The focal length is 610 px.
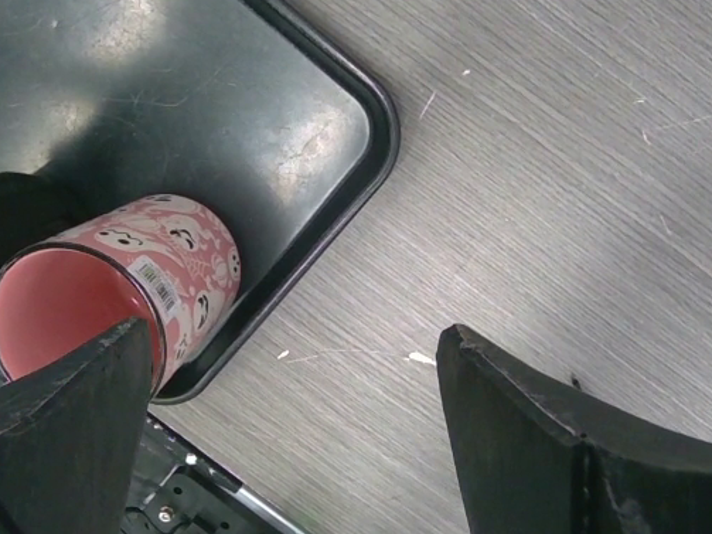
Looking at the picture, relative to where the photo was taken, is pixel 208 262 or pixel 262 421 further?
pixel 262 421

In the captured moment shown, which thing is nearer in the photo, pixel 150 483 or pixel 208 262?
pixel 208 262

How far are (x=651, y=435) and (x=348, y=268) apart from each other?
0.28 meters

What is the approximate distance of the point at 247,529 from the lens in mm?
414

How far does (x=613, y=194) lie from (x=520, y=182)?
0.157ft

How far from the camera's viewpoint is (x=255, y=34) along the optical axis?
324 mm

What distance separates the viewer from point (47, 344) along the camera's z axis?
259 millimetres

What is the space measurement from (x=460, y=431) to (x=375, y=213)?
0.23m

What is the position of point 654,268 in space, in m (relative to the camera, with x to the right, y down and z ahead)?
(0.159, 0.001, 0.340)

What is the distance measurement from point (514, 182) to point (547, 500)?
0.877ft

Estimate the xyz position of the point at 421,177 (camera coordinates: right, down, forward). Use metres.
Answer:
(0.035, -0.049, 0.339)

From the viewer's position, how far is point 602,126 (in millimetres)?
322

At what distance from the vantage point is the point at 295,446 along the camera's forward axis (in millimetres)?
400

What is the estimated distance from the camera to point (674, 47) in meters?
0.31

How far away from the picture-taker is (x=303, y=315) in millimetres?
371

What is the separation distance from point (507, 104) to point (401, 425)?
0.20 m

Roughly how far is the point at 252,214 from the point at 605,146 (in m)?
0.19

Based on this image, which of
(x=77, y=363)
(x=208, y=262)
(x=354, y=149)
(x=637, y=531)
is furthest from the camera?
(x=354, y=149)

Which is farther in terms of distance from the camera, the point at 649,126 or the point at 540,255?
the point at 540,255

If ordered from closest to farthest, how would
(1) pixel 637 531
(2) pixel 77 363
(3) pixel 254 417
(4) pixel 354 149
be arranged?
(1) pixel 637 531, (2) pixel 77 363, (4) pixel 354 149, (3) pixel 254 417

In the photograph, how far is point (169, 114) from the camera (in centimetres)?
34.3

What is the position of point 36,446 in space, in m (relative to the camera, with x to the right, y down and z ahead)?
(-0.045, 0.025, 0.082)

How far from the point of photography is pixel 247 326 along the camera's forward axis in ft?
1.16
